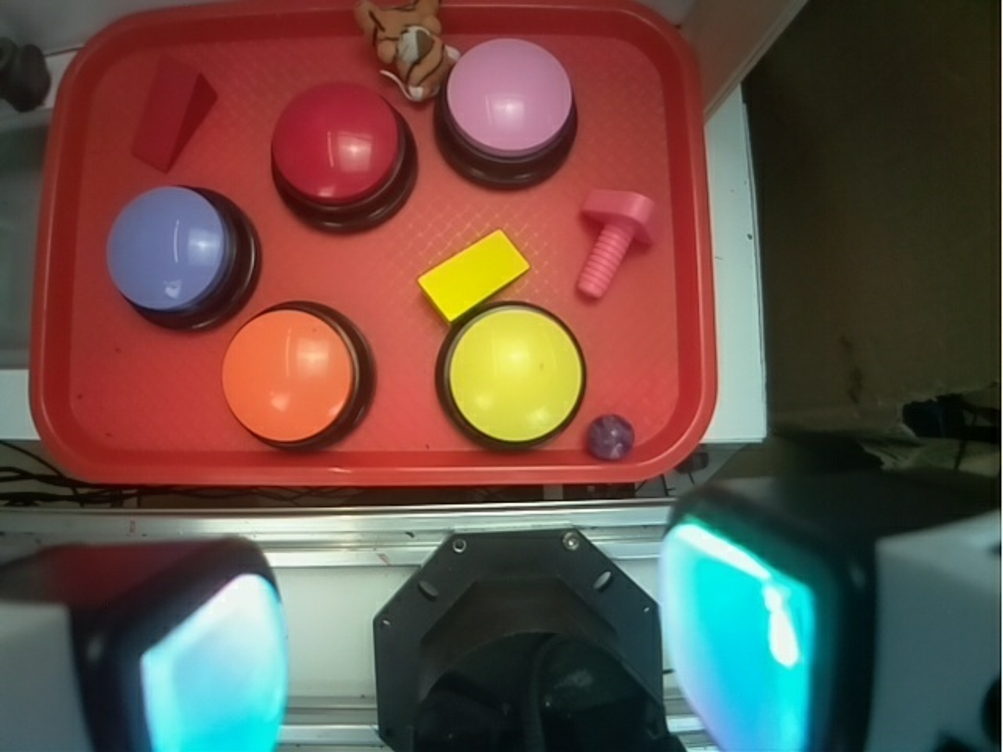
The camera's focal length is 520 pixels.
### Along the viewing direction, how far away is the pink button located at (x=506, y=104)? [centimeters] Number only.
28.9

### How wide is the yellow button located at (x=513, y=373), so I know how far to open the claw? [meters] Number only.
0.077

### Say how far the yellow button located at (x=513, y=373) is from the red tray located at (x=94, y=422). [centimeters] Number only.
25.4

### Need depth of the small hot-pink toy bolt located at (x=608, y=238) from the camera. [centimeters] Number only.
29.5

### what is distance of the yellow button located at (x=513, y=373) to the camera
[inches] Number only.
11.0

